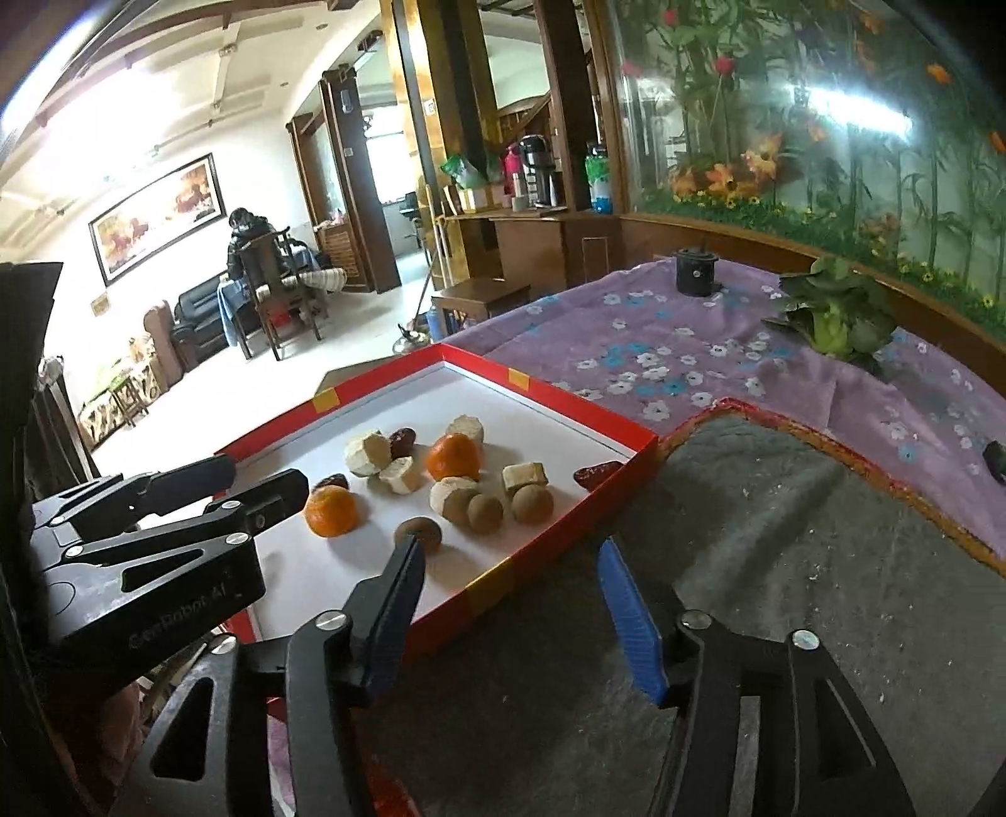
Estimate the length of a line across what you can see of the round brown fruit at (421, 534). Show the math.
Real size ≈ 2.4 cm
Edge pixels: (398, 526), (441, 541)
Size in the image = √((441 - 398)² + (541 - 526)²) = 46 px
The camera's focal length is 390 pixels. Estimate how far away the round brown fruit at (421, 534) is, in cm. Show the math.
Distance = focal length × real size / size in the image = 390 × 2.4 / 46 = 20.3 cm
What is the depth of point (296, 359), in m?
2.51
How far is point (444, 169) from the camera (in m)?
1.59
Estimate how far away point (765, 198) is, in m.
0.87
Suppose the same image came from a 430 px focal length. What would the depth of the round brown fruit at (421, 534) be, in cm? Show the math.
Distance = focal length × real size / size in the image = 430 × 2.4 / 46 = 22.4 cm
